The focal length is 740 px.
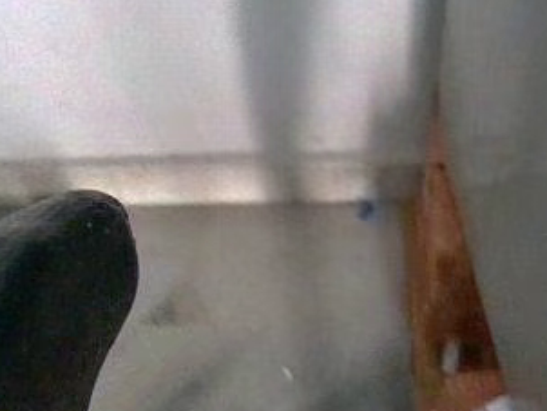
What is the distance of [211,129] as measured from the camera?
0.866 m

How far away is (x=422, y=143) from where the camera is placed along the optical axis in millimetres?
867

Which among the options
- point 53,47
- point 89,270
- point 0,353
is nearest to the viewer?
point 0,353

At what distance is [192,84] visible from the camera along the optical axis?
0.810 meters

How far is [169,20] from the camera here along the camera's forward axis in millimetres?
744

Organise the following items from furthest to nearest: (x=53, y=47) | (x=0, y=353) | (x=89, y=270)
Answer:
(x=53, y=47) > (x=89, y=270) > (x=0, y=353)

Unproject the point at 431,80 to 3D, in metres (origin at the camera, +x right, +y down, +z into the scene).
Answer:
(0.171, -0.136, 0.787)

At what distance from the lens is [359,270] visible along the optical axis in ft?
2.931

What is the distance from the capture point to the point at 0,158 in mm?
923

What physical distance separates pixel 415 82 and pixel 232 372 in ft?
1.259

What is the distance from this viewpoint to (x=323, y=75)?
792mm

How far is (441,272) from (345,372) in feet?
0.618

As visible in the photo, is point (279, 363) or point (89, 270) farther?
point (279, 363)

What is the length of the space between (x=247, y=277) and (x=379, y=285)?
161 mm

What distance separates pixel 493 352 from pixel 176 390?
1.231 ft

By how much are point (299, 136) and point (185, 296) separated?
23.7cm

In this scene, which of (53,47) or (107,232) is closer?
(107,232)

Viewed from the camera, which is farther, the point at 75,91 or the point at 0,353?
the point at 75,91

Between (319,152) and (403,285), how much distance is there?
0.618 feet

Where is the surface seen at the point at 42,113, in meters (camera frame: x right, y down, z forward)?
(-0.266, -0.106, 0.855)

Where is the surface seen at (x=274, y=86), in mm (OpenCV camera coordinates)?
(0, -131, 807)

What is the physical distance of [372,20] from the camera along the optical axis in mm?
733

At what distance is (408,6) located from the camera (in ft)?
2.351
